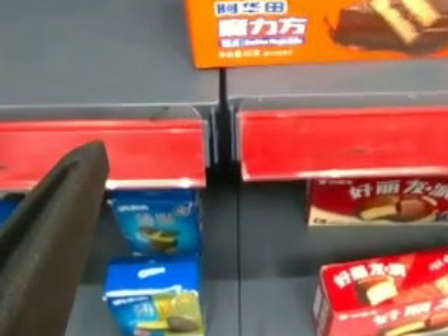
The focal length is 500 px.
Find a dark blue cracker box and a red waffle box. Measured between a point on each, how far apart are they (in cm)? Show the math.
Dark blue cracker box: at (152, 292), depth ≈ 50.0 cm
Red waffle box: at (407, 295), depth ≈ 52.9 cm
Difference in the image plane ≈ 26.8 cm
Depth difference = 52.9 − 50.0 = 2.9 cm
Total distance = √(difference in the image plane² + depth difference²) = √(26.8² + 2.9²) = 27.0 cm
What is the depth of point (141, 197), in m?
0.553
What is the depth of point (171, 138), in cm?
27.7
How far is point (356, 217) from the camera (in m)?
0.684
